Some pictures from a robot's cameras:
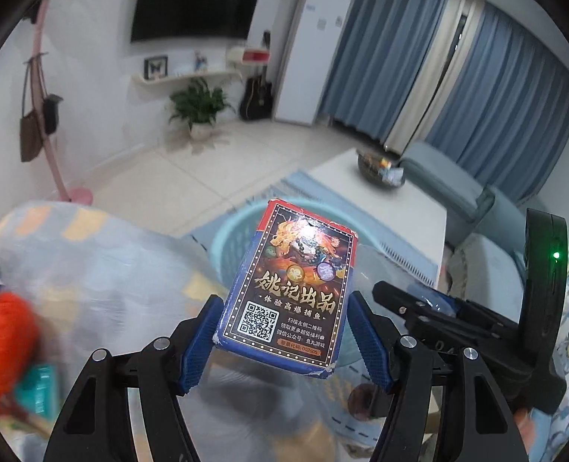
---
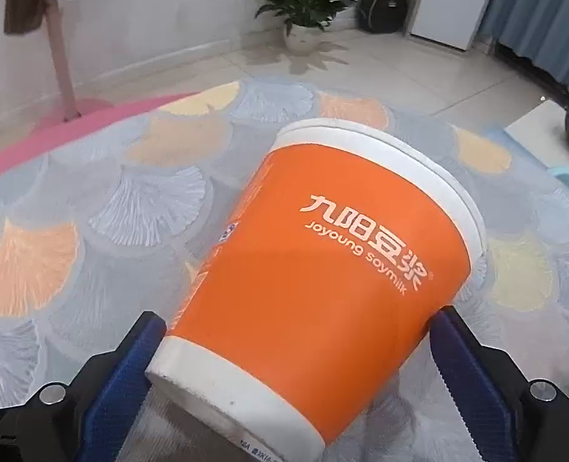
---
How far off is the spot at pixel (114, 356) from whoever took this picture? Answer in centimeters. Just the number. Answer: 8.6
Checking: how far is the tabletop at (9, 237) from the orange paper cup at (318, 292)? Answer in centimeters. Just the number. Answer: 14.2
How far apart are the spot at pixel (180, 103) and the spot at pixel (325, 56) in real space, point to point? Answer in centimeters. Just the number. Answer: 187.1
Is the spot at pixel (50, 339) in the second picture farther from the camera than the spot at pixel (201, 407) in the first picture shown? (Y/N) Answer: Y
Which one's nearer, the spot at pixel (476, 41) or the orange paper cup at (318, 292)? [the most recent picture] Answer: orange paper cup at (318, 292)
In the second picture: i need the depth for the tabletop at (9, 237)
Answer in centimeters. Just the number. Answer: 14.1
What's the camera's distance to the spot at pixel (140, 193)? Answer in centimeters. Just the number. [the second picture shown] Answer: 16.6
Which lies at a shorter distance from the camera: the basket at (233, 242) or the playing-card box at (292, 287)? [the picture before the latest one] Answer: playing-card box
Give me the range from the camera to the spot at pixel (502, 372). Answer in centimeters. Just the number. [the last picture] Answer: 7.5
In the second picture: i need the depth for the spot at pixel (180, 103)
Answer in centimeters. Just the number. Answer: 20.9
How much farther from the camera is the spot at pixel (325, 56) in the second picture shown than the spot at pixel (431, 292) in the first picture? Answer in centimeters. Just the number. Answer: 168.6
